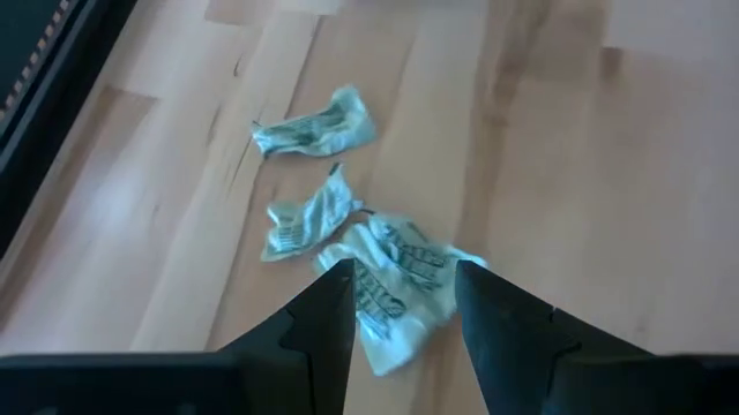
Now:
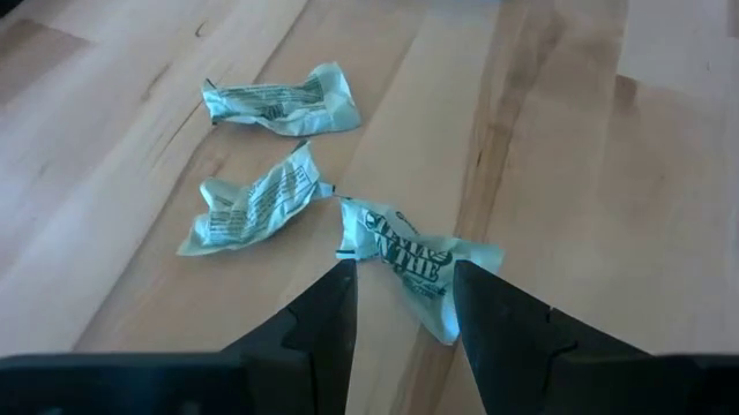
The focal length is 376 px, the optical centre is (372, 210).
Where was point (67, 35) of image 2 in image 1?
[140, 95]
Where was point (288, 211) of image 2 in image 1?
[332, 224]
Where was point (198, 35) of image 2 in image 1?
[236, 74]
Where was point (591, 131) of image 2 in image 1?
[577, 109]
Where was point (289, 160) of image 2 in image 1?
[327, 184]
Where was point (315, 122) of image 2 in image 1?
[342, 141]
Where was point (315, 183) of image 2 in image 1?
[349, 202]
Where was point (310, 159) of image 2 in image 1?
[343, 182]
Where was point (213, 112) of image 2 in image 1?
[262, 149]
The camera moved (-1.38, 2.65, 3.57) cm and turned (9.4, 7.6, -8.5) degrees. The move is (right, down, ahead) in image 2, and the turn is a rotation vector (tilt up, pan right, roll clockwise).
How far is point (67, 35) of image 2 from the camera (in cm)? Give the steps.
In image 1: (140, 95)
Lens distortion: small
With the camera's turn undone = (140, 95) rotated by (-9.4, -7.6, 8.5) degrees = (94, 114)
Disparity in y = 114 - 35 = 79 px
Pixels from centre = 114 - 210 = -96 px
Depth = (focal length · move down - pixels from centre · move ahead) / disparity = (376 · 2.65 - (-96) · 3.57) / 79 = (996.4 - (-342.72)) / 79 = 1339.12 / 79 = 17.0 cm
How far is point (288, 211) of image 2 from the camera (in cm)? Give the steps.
In image 1: (332, 224)
Lens distortion: small
With the camera's turn undone = (332, 224) rotated by (-9.4, -7.6, 8.5) degrees = (273, 277)
Disparity in y = 277 - 211 = 66 px
Pixels from centre = 277 - 210 = 67 px
Depth = (focal length · move down - pixels from centre · move ahead) / disparity = (376 · 2.65 - 67 · 3.57) / 66 = (996.4 - 239.19) / 66 = 757.21 / 66 = 11.5 cm
